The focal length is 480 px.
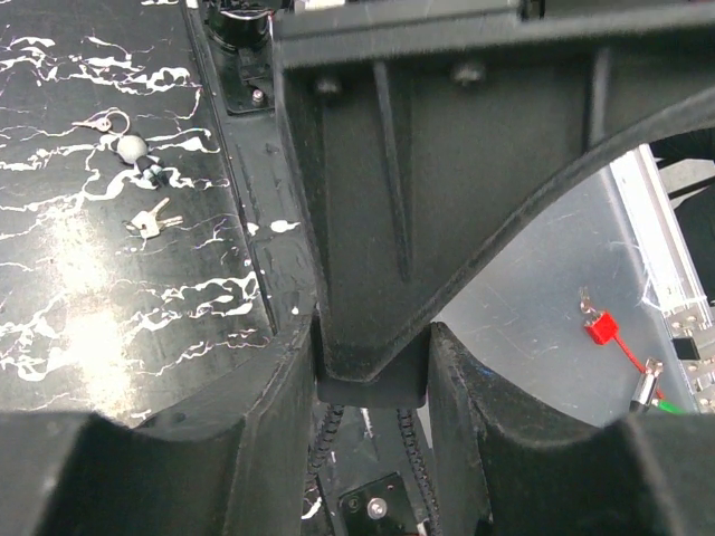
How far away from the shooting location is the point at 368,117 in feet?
0.321

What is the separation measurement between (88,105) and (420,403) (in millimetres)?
486

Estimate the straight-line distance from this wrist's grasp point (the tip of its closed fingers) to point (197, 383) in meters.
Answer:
0.357

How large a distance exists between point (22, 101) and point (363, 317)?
19.85 inches

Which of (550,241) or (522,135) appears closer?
(522,135)

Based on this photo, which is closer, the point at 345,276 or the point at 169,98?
the point at 345,276

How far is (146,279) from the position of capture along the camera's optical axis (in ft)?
1.527

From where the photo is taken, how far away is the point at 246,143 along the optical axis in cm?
52.3

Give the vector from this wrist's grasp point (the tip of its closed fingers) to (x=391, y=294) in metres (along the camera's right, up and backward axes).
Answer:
(0.004, 0.013, 0.038)

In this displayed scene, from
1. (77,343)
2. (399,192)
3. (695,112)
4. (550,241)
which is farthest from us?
(550,241)

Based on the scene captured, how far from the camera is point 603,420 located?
57.5 cm

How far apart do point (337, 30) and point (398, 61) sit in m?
0.012

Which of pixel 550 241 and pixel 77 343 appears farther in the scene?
pixel 550 241

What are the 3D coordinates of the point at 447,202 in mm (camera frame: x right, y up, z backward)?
(19, 14, -99)

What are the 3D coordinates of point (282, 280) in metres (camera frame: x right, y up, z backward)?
(-0.077, -0.013, -0.503)

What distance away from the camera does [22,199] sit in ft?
1.479

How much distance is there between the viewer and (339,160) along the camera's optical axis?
10.4 centimetres

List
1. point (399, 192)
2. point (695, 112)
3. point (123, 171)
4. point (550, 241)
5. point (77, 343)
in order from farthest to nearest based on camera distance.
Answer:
point (550, 241), point (123, 171), point (77, 343), point (399, 192), point (695, 112)

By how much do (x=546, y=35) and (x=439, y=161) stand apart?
0.030 meters

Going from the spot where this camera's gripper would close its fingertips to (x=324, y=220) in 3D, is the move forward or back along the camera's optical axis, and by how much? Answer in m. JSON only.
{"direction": "back", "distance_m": 0.039}

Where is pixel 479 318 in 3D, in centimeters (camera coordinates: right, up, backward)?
(14.3, -5.9, -55.5)

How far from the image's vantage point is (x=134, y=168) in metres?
0.481

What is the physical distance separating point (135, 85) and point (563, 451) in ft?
1.829

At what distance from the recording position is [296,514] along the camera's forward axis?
0.351 ft

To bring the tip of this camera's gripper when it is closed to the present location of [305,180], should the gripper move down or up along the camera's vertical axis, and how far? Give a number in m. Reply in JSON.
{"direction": "up", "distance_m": 0.038}

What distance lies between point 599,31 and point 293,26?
5.3 cm

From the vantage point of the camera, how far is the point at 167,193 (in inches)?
19.17
